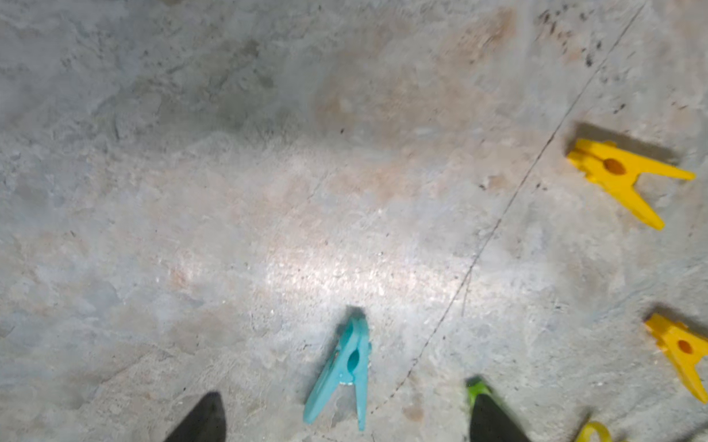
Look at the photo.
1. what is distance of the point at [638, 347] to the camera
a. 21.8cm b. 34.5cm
a. 21.8cm
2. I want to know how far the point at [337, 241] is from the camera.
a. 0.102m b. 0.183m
b. 0.183m
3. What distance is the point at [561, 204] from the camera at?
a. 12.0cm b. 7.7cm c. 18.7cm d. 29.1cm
c. 18.7cm
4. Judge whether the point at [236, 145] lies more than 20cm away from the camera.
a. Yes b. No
b. No
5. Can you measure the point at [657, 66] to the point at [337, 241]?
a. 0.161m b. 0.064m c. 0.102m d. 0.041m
a. 0.161m
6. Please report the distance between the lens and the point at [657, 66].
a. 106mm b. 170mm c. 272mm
b. 170mm
